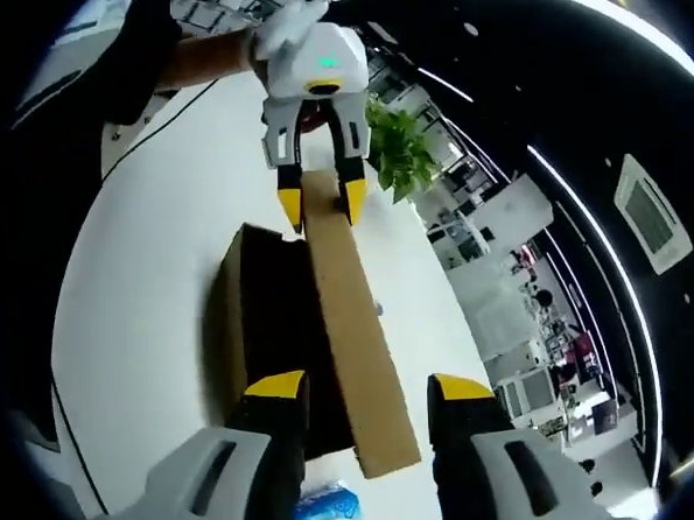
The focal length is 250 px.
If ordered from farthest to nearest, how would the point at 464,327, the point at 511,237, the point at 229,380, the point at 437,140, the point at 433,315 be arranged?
the point at 437,140 > the point at 511,237 > the point at 464,327 > the point at 433,315 > the point at 229,380

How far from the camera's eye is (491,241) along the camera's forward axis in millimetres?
4946

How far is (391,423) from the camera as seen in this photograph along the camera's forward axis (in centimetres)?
12.2

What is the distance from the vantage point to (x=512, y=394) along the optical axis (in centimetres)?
168.7

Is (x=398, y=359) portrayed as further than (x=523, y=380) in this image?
No

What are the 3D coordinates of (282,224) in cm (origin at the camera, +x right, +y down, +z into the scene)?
(-13.4, -7.4, 49.9)

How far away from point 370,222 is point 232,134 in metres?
0.505

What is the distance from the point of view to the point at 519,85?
2.012 meters

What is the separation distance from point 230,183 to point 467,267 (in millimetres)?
1037

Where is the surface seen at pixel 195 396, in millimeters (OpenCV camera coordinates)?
(-182, 160, 216)

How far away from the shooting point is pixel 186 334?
9.97 inches

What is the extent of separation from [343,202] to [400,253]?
1.993 ft

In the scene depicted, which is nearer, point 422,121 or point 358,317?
point 358,317

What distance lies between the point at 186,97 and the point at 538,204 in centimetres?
610.0

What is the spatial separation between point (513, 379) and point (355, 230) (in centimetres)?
229.5

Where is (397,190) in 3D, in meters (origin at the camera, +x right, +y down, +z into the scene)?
(0.161, -0.225, 0.762)

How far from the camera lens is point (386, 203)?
1.010 m

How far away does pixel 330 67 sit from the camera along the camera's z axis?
12.7cm

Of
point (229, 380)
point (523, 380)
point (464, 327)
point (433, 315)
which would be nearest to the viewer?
point (229, 380)

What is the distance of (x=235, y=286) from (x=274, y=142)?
180 millimetres

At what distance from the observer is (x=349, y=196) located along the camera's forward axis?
227mm

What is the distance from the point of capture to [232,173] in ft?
1.558

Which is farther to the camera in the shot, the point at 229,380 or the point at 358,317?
the point at 229,380
